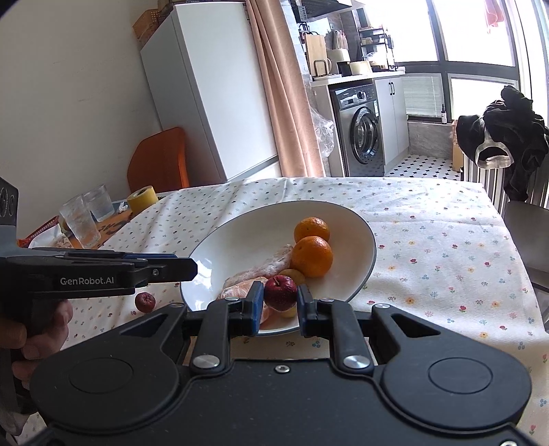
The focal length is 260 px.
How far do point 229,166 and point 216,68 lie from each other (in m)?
0.457

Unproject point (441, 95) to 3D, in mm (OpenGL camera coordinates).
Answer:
(1615, 1327, -1980)

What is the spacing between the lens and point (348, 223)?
28.3 centimetres

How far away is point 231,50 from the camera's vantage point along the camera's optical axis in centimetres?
94.8

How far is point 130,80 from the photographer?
1095 millimetres

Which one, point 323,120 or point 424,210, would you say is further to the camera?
point 323,120

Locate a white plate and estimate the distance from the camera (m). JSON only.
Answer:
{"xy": [364, 240], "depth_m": 0.252}

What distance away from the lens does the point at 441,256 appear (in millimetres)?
238

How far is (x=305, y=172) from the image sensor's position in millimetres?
1345

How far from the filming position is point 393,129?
82.72 inches

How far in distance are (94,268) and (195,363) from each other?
0.320 feet

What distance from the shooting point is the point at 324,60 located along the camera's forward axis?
4.851 feet

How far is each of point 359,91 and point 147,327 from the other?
1959 mm

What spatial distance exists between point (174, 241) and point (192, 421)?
0.417m

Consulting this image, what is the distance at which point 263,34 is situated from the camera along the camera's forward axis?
39.12 inches

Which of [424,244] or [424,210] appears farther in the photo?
[424,210]

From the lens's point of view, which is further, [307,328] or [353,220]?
[353,220]

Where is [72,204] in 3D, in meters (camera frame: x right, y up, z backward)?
(-0.496, 0.053, -0.454)

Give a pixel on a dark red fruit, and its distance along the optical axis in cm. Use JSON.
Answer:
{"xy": [280, 292], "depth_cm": 13.1}
